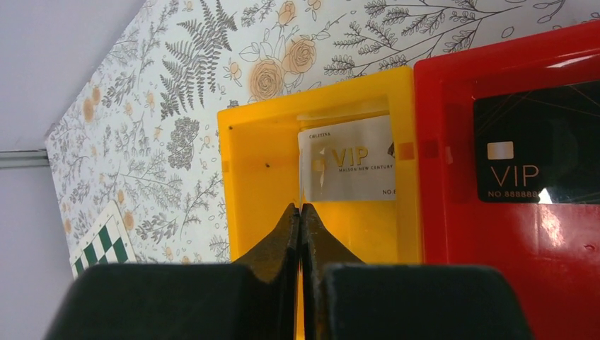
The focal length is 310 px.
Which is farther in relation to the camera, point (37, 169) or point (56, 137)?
point (37, 169)

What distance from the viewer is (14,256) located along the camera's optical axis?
0.614 m

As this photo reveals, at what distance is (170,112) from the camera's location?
0.357 metres

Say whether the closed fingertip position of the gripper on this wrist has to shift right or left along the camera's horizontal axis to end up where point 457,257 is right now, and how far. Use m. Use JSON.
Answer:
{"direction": "right", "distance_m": 0.068}

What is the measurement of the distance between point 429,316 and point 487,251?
175 millimetres

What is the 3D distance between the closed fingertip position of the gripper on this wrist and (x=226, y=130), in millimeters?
74

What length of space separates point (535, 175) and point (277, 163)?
0.148 metres

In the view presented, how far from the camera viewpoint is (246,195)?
19.4 cm

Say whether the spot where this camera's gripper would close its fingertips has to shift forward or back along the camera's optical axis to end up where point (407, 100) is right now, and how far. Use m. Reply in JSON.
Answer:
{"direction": "back", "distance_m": 0.027}

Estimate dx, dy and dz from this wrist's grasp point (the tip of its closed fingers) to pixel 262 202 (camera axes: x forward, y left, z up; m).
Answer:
(0.055, 0.026, -0.001)

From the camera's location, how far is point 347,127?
8.20 inches

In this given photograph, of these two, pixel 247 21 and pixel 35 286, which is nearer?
pixel 247 21

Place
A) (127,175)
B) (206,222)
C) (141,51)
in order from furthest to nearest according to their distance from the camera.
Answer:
(127,175)
(141,51)
(206,222)

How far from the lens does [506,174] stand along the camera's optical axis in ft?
0.494

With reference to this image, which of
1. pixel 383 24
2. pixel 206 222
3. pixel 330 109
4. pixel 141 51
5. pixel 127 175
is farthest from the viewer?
pixel 127 175

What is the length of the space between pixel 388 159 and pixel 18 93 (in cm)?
57.7

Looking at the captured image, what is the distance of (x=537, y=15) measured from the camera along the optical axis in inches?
6.17

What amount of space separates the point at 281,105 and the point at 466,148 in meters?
0.095

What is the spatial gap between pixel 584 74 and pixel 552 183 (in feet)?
0.158

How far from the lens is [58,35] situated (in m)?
0.385

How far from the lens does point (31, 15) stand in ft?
1.130

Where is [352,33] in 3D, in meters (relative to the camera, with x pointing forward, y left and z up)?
(0.217, -0.035, 0.100)

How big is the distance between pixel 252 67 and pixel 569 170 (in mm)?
235

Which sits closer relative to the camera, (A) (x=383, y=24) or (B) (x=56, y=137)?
(A) (x=383, y=24)

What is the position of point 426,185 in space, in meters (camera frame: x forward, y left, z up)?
(0.121, -0.049, -0.005)

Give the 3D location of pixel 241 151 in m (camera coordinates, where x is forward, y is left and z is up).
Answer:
(0.191, 0.038, 0.014)

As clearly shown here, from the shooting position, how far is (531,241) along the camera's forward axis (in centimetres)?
16.2
